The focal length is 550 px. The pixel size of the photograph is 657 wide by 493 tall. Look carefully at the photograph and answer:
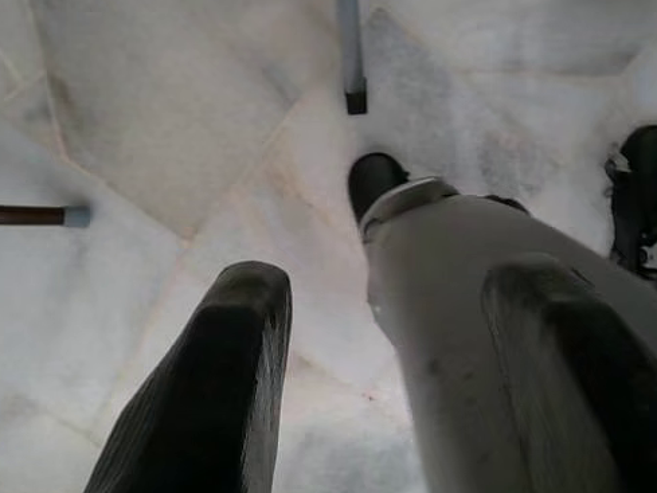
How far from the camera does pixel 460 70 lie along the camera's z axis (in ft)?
1.918

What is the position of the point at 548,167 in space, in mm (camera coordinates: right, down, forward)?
(247, -89, 598)

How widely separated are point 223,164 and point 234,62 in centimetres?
11.1

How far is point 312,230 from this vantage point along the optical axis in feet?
2.044

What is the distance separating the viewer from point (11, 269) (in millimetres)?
658

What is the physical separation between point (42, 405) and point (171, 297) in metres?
0.222

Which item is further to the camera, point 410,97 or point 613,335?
point 410,97

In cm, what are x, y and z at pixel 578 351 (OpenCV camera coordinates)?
(3.2, 1.3, 6.8)

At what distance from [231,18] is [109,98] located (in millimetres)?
162

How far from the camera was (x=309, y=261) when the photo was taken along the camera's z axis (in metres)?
0.630

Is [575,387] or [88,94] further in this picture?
[88,94]

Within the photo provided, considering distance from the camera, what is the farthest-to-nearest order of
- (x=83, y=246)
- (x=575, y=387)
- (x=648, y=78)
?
(x=83, y=246) > (x=648, y=78) > (x=575, y=387)

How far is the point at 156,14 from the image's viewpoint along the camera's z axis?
0.590m

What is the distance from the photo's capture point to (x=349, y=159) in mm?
606

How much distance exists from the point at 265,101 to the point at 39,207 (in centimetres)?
26.9

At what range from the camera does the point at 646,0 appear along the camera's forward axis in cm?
56.6

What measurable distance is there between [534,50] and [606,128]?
4.66 inches

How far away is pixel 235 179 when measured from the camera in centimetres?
61.8

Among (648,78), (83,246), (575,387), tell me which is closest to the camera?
(575,387)

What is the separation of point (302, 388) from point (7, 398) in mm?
370

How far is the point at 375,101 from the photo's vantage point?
59.5cm

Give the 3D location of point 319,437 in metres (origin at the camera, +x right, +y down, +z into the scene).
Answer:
(-0.011, 0.235, 0.670)
